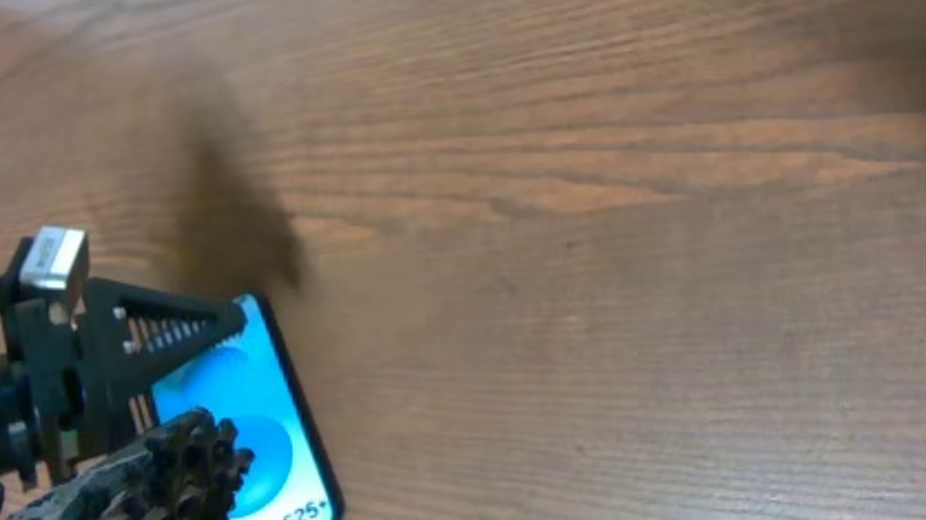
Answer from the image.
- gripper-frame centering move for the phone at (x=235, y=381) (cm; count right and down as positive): -19.2, 20.6
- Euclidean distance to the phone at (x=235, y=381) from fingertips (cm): 38.5
